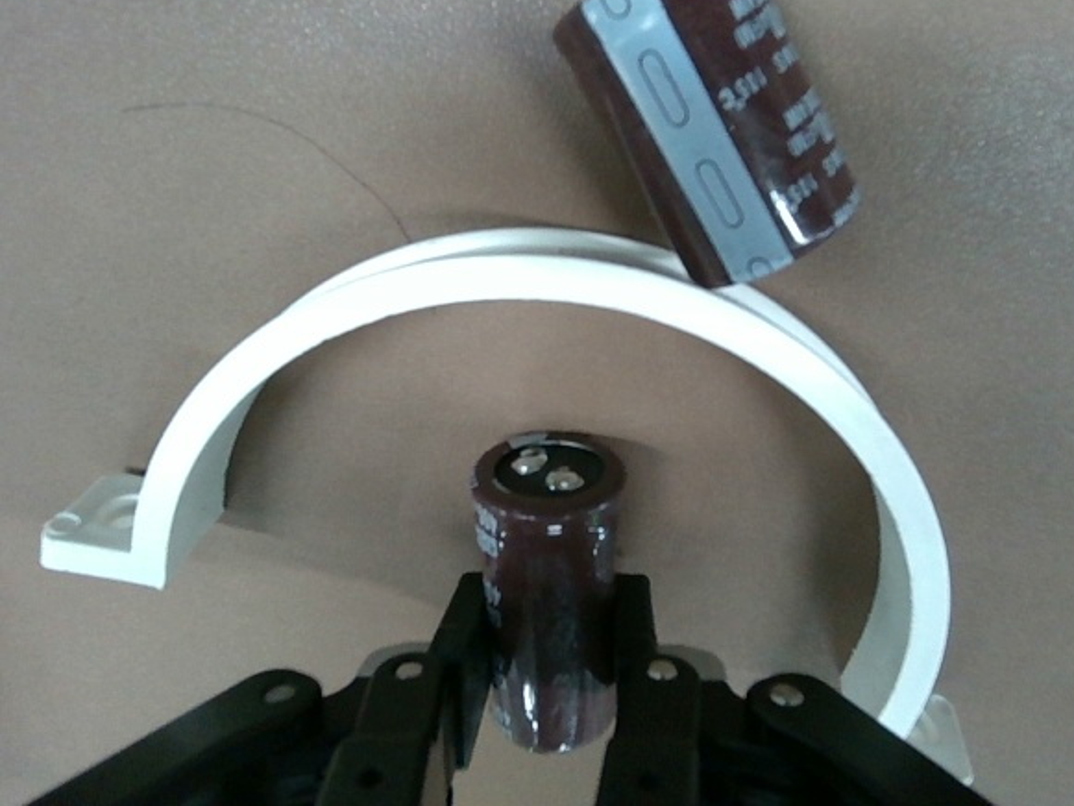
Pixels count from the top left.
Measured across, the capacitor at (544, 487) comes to 2.4 centimeters.
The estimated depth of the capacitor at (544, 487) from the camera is 13.5 centimeters.
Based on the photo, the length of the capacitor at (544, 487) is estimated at 6.5 centimeters.
